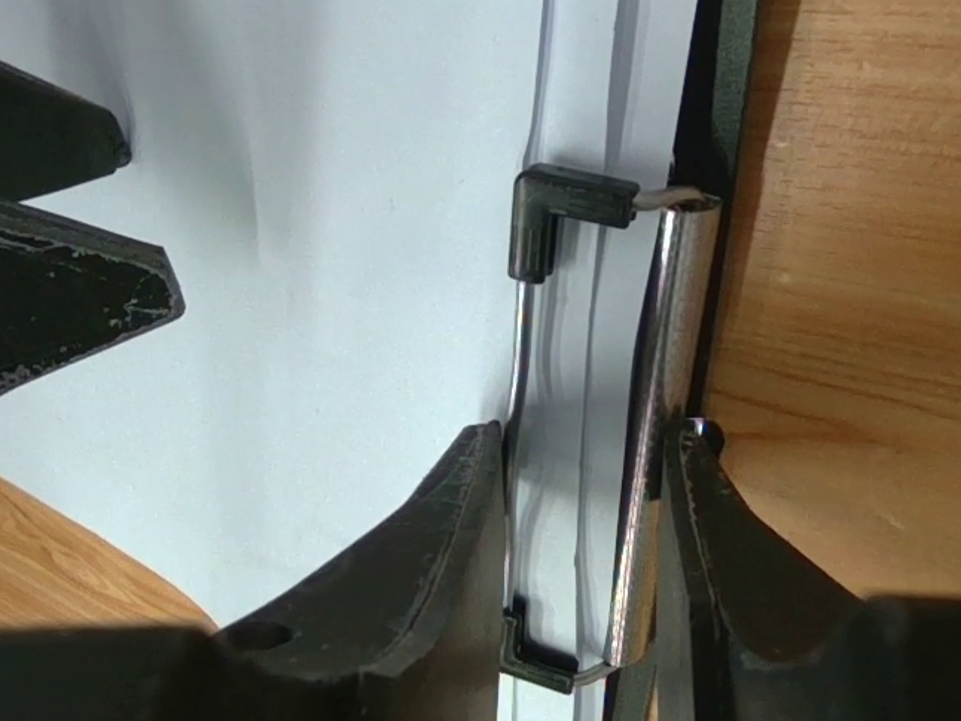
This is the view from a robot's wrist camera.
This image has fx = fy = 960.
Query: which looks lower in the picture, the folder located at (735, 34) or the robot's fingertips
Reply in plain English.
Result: In the picture, the robot's fingertips appear lower than the folder located at (735, 34).
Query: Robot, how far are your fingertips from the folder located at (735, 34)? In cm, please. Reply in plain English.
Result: 6.6 cm away.
